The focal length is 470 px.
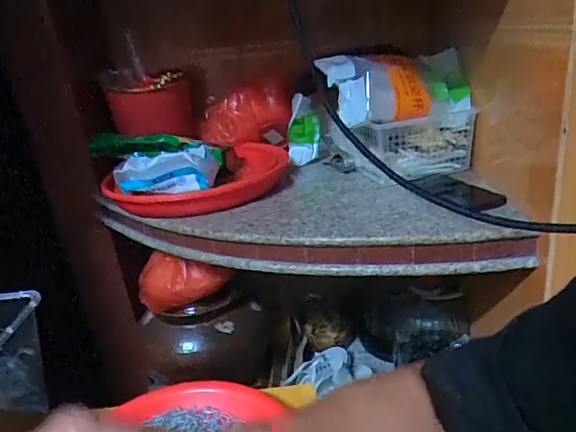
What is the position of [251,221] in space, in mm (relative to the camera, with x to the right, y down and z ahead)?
(-59, 9, 757)

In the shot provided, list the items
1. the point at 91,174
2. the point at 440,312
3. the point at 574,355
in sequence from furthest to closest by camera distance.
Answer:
the point at 440,312 → the point at 91,174 → the point at 574,355

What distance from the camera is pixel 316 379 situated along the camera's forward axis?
1.048 meters

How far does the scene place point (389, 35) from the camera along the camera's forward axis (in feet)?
2.759

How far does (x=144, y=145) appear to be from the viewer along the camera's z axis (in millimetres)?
913

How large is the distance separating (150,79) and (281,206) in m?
0.425

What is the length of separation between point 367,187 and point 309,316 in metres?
0.417

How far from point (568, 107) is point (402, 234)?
0.249m

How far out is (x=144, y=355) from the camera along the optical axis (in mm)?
983

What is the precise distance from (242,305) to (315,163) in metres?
0.349

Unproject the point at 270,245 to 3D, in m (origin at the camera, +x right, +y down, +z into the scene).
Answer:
(-0.026, 0.043, 0.700)

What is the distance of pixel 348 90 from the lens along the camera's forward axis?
2.698ft

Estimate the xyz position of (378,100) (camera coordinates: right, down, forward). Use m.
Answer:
(0.161, -0.206, 0.841)

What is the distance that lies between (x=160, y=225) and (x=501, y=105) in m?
0.653

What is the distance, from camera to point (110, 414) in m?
0.507

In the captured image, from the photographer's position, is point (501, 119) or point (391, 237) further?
point (501, 119)

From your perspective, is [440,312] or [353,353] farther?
[353,353]

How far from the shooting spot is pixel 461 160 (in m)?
0.868

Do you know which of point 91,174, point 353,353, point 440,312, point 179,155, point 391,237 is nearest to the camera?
point 391,237

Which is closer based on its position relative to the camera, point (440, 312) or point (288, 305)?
point (440, 312)

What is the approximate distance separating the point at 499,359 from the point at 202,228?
50.3 cm

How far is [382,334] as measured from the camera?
3.545 ft

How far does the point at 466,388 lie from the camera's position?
34.4 cm
